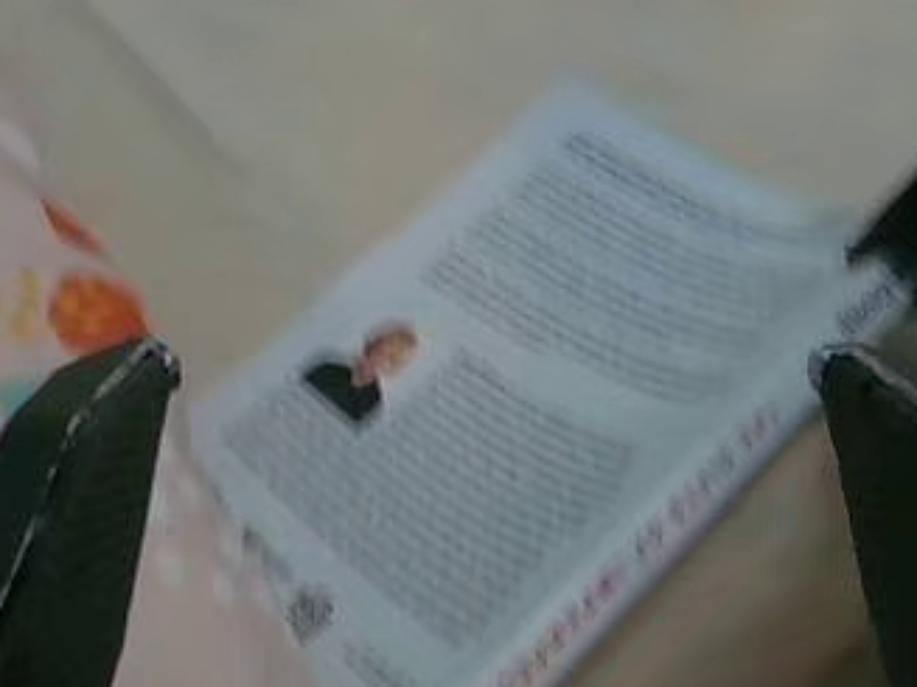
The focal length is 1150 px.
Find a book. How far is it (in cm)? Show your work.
Location: (562, 402)
Endpoints: (356, 268), (661, 573)
Apparent size = √((661 - 356)² + (573 - 268)²) = 431 px
Real size ≈ 12.7 cm
Depth = focal length × real size / apparent size = 1150 × 12.7 / 431 = 33.9 cm
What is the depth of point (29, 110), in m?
0.443
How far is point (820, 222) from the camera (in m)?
0.340
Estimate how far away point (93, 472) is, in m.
0.090
